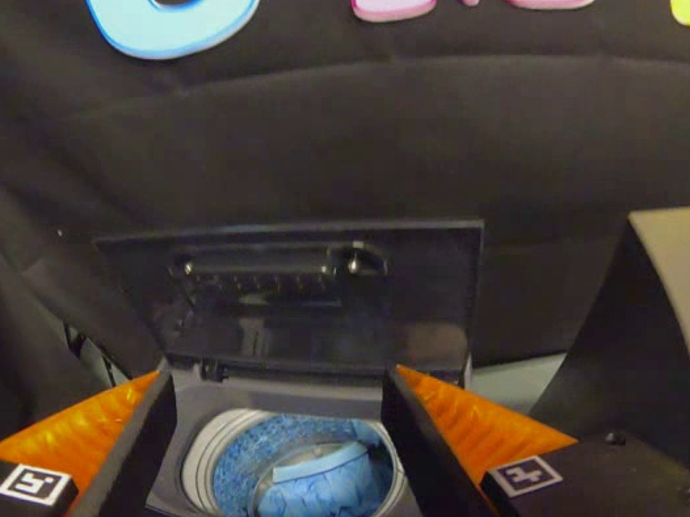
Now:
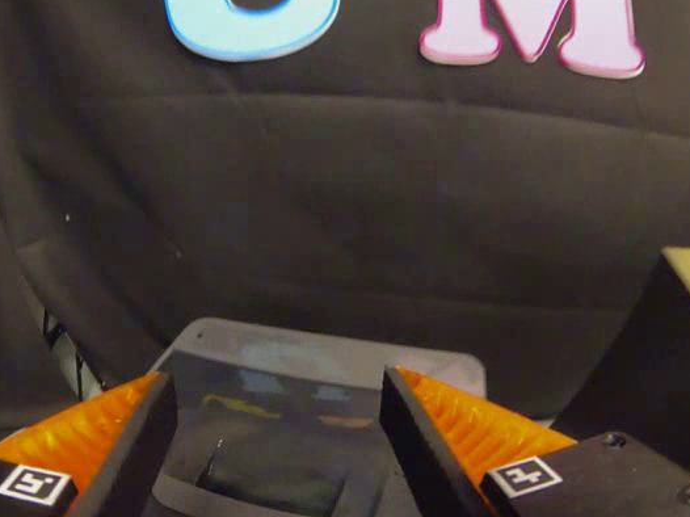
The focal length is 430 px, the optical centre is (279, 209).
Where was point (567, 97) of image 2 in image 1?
[519, 35]
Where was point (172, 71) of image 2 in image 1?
[116, 78]
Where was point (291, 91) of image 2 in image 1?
[236, 75]
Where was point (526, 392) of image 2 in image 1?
[531, 331]
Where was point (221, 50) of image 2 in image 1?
[157, 49]
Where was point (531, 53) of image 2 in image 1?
out of view
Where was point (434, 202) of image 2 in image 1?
[404, 161]
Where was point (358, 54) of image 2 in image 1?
[293, 27]
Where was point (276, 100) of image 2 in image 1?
[222, 88]
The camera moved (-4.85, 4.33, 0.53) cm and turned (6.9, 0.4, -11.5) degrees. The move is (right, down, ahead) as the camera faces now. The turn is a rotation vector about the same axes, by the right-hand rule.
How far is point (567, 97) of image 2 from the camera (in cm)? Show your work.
Same point in image 1: (519, 35)
Lens distortion: too large to triangulate
Depth ≈ 50.1 cm
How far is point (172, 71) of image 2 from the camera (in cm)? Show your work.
Same point in image 1: (116, 78)
Lens distortion: too large to triangulate
Depth ≈ 64.3 cm
